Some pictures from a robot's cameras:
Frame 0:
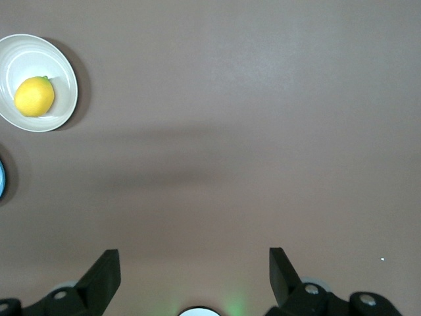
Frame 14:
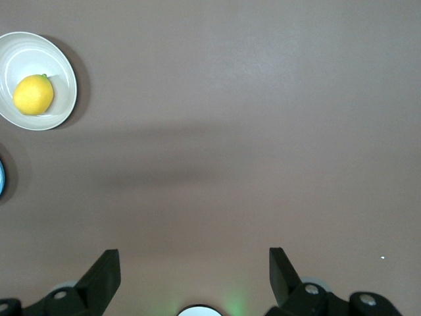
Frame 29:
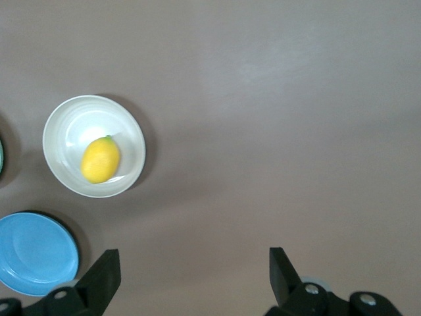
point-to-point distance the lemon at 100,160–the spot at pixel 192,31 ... 28.2 centimetres
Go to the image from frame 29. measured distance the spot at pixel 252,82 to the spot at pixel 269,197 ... 22.6 centimetres
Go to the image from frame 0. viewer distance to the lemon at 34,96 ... 49.4 centimetres
